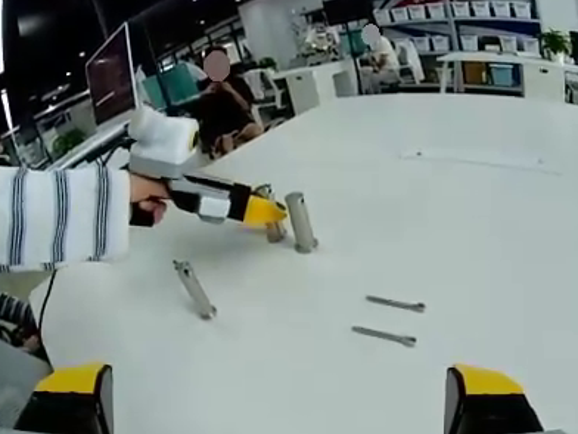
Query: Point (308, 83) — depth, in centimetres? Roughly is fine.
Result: I'd estimate 328 centimetres.
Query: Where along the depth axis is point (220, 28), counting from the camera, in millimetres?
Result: I'd say 5147 millimetres.
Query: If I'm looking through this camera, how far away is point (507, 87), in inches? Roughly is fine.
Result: About 138 inches from the camera.
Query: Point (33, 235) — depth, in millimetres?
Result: 224 millimetres from the camera.
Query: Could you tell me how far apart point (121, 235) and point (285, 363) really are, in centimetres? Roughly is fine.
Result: Estimated: 21 centimetres.
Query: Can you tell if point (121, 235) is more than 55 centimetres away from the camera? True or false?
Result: False.
